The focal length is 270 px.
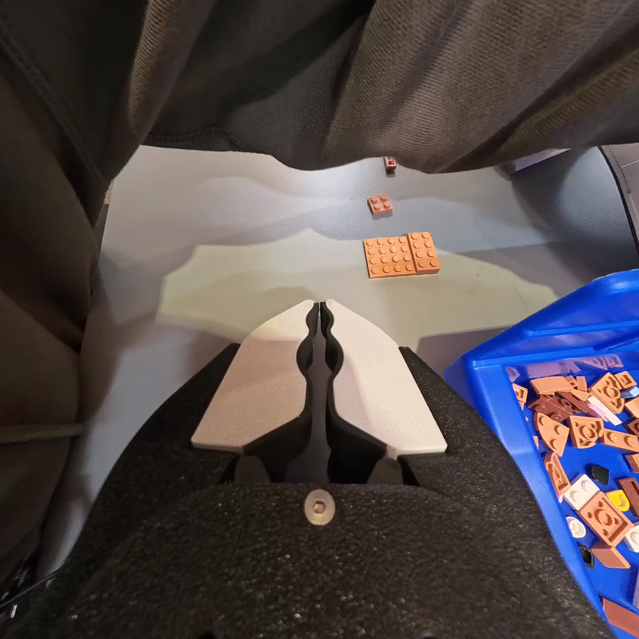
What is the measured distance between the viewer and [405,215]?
0.697ft

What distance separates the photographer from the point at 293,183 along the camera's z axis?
0.755 ft

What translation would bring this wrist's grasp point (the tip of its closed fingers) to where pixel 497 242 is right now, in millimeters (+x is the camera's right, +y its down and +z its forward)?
(132, -49, 55)

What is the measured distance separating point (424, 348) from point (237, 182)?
205mm

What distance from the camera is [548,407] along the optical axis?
14.3 centimetres

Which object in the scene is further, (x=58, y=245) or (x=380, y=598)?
(x=58, y=245)

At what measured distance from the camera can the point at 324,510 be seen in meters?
0.053

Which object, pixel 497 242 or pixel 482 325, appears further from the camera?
pixel 497 242

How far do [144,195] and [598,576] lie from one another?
36.9cm

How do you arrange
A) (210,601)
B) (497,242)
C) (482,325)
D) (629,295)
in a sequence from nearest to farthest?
(210,601), (629,295), (482,325), (497,242)

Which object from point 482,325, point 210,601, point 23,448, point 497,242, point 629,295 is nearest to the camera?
point 210,601

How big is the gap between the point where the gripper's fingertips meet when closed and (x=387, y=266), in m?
0.073

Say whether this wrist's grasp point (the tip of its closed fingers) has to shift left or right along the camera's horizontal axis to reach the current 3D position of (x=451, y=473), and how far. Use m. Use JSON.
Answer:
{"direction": "right", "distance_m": 0.029}

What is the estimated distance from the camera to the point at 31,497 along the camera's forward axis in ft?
0.408

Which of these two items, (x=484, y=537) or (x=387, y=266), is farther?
(x=387, y=266)

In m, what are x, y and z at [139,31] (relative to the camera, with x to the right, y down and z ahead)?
(-0.042, -0.067, 0.062)

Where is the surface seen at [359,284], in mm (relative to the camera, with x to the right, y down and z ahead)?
(28, -25, 189)

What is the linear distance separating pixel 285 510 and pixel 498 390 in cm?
9.9

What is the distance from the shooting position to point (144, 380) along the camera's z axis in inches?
6.54

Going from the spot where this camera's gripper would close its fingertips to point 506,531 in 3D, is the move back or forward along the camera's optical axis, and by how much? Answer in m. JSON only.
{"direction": "back", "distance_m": 0.094}

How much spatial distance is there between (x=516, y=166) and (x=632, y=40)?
0.587 ft

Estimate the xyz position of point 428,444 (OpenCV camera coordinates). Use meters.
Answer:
(0.027, 0.030, 0.065)

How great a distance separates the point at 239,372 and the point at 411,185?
0.711 feet

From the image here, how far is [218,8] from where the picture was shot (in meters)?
0.063

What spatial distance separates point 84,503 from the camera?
141 millimetres

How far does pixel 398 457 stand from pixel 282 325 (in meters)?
0.062

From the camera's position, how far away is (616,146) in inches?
6.61
